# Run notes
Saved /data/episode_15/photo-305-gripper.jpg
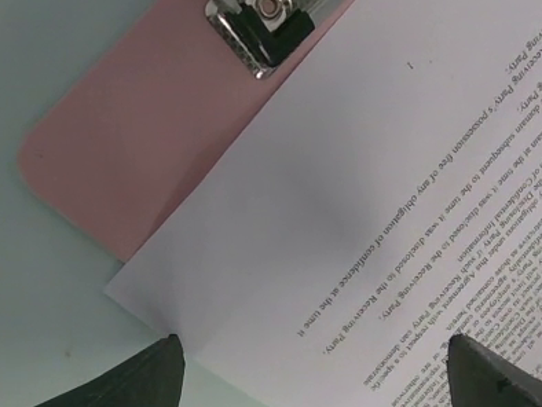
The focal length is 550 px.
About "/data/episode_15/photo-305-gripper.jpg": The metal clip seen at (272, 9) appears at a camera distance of 13cm.
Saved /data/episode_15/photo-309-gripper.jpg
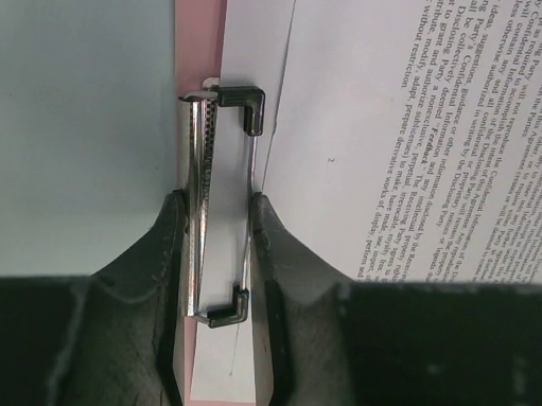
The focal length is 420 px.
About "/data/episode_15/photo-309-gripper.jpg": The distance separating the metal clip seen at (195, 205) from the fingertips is 1cm.
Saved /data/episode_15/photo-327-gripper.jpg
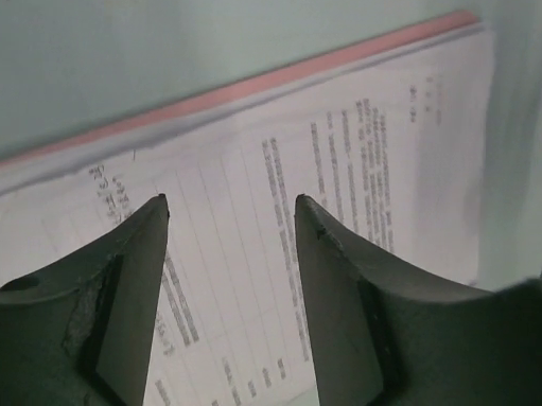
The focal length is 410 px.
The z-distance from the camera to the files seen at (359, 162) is 22cm.
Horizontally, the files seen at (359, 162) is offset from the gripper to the right.
